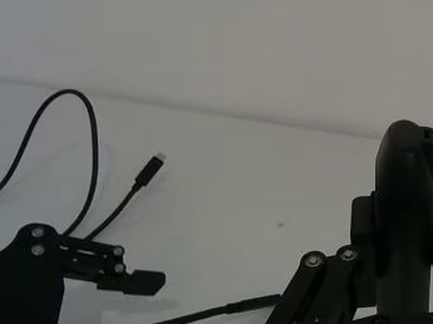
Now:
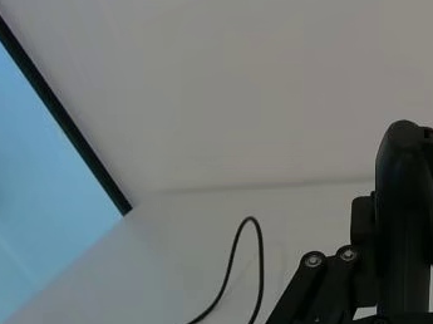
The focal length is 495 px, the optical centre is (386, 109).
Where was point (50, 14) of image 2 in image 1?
out of view
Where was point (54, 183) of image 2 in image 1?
out of view
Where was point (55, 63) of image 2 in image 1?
out of view
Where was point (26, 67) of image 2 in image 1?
out of view
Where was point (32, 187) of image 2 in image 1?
out of view
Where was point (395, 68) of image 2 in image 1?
out of view
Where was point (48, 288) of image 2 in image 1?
out of view
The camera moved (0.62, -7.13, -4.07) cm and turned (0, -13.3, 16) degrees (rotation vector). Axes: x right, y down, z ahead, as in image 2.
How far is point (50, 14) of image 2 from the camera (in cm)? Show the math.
Same point in image 1: out of view, so can't triangulate
Depth by eye ≈ 70.9 cm
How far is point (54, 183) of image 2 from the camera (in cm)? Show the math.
Same point in image 1: out of view, so can't triangulate
Depth by eye ≈ 96.6 cm
